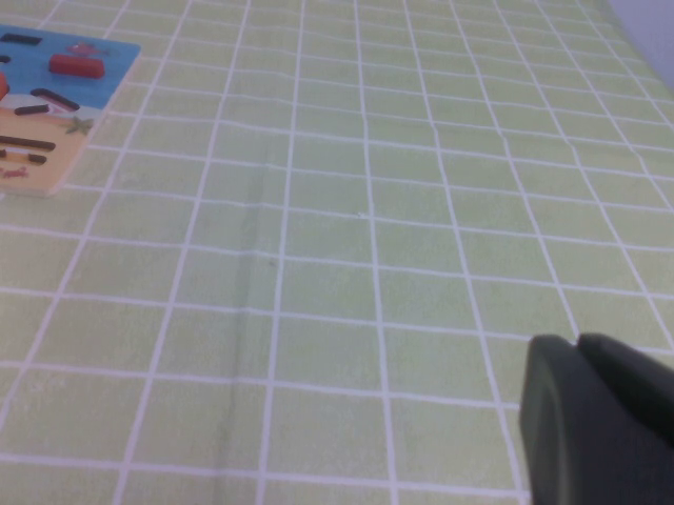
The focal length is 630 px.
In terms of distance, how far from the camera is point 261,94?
0.436 m

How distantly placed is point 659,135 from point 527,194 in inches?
6.01

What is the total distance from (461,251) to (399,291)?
50mm

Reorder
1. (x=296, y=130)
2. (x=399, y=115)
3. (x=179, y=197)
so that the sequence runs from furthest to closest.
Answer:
1. (x=399, y=115)
2. (x=296, y=130)
3. (x=179, y=197)

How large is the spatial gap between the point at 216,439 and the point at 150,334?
59 millimetres

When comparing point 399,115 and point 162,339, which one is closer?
point 162,339

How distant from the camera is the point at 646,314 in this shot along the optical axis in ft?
1.044

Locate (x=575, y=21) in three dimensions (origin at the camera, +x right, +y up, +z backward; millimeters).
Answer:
(239, 232, -623)

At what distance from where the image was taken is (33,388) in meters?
0.241

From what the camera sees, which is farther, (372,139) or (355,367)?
(372,139)

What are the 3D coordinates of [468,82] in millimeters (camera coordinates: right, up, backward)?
(107, 136, -490)

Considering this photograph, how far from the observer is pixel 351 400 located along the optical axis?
0.256 m

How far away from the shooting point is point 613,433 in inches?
2.50

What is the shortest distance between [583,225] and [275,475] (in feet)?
0.780

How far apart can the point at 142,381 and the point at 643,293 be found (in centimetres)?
25.0

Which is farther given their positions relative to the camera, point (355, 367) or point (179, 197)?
point (179, 197)

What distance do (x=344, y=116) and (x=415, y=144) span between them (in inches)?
2.08

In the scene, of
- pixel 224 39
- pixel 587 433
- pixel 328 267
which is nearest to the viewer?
pixel 587 433

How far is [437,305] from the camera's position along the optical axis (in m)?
0.303

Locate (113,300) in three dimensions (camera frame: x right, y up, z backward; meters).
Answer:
(-0.094, -0.018, -0.279)

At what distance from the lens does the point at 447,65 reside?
19.97 inches

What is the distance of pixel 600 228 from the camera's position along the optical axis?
36.8 centimetres

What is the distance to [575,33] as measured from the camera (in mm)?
597
